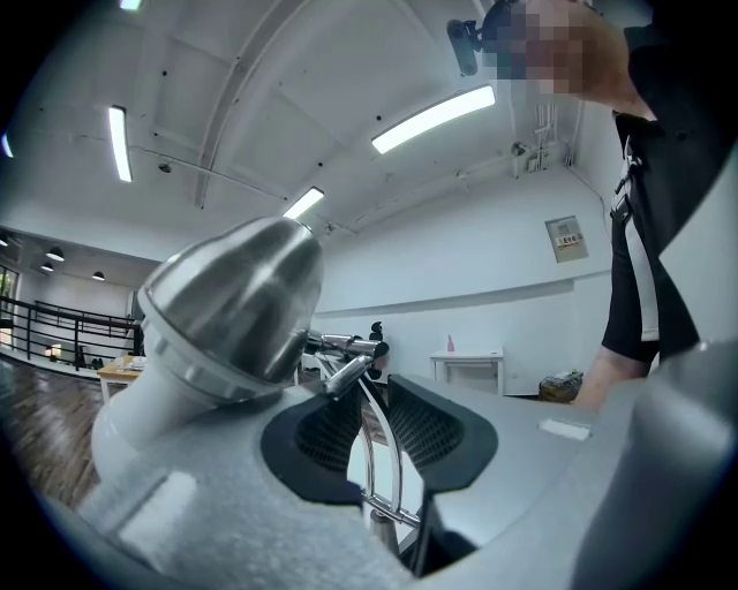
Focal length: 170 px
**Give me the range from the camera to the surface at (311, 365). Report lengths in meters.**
3.977 meters

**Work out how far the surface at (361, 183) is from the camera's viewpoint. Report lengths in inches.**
99.1 inches

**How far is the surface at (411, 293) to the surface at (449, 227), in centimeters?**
114.7 centimeters

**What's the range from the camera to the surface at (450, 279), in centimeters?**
229.1 centimeters

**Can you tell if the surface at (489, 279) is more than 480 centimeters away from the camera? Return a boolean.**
False

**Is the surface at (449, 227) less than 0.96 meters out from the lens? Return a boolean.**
False

